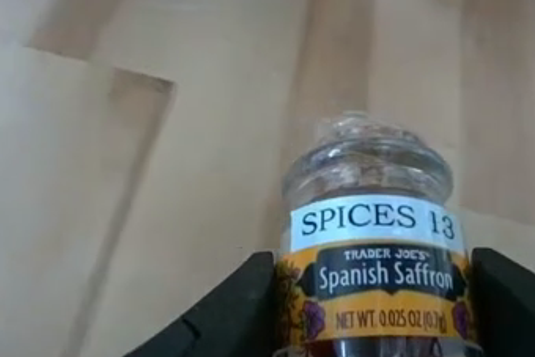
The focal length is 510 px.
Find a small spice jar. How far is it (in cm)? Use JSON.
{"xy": [372, 266], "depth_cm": 8.6}
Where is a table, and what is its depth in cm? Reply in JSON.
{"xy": [5, 165], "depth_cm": 11.7}
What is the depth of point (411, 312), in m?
0.08
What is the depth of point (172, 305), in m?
0.11
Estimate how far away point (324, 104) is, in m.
0.14
